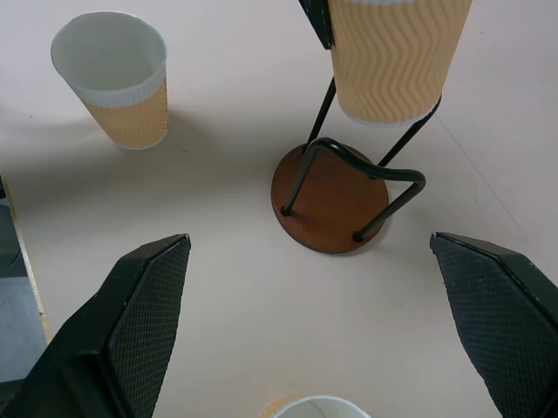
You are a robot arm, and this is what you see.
Check if the point at (547,363) is closer to camera than the point at (309,160).
=> Yes
Tell me how far into the scene the point at (509,239) sits, measured from the camera. Use a full sentence.
=> The point at (509,239) has a depth from the camera of 334 mm.
is the point at (478,279) closer than 34 mm to the camera
=> No
Find the distance between the point at (345,33) and the camera. Use a full sentence.
=> Seen from the camera, the point at (345,33) lies at a depth of 159 mm.
Estimate the camera's range to the point at (153,96). Use a full sentence.
=> The camera sees the point at (153,96) at a depth of 246 mm.
The point at (478,279) from the point at (309,160), distance? Use a full sentence.
=> Measured in 3D, the distance from the point at (478,279) to the point at (309,160) is 146 mm.
Between the point at (547,363) and the point at (153,96), what's the distance? Use a full sentence.
=> The vector from the point at (547,363) to the point at (153,96) has a length of 253 mm.
The point at (265,400) is less than 480 mm from camera, true?
=> Yes
